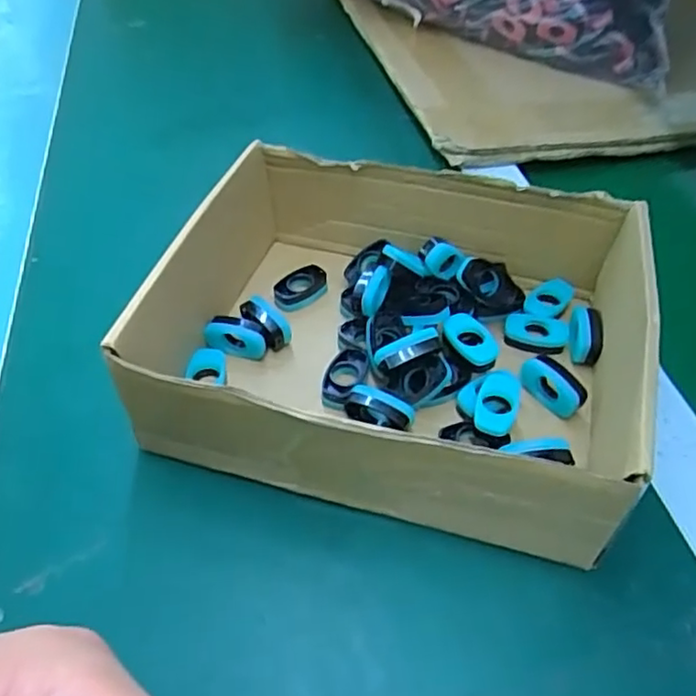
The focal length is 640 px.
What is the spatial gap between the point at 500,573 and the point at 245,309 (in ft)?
0.587

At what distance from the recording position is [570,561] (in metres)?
0.256

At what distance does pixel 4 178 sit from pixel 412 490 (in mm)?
1897

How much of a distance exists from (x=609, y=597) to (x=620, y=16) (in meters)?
0.473

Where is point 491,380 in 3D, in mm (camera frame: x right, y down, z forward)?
(68, 15, 302)

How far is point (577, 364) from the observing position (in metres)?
0.331

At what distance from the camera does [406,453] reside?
23.1cm

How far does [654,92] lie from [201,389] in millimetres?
473

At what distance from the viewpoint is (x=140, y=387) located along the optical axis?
0.823 ft

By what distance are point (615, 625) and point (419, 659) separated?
77mm

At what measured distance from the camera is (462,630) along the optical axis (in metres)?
0.239

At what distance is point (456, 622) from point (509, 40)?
505 mm

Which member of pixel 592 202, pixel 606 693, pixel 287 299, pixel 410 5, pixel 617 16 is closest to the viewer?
pixel 606 693

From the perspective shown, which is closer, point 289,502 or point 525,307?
point 289,502

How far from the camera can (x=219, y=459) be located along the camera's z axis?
0.920 feet

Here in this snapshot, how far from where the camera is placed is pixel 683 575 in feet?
0.846

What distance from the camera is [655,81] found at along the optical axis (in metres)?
0.537

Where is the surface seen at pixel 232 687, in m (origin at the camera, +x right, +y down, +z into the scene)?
(-0.042, 0.122, 0.230)

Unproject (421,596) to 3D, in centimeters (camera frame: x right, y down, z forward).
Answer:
(2.9, 9.6, 24.8)

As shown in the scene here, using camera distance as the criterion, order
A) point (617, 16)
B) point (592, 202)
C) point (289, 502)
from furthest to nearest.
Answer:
point (617, 16) → point (592, 202) → point (289, 502)

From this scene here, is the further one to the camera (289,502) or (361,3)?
(361,3)

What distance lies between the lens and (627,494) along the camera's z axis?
0.213m

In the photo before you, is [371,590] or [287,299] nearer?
[371,590]
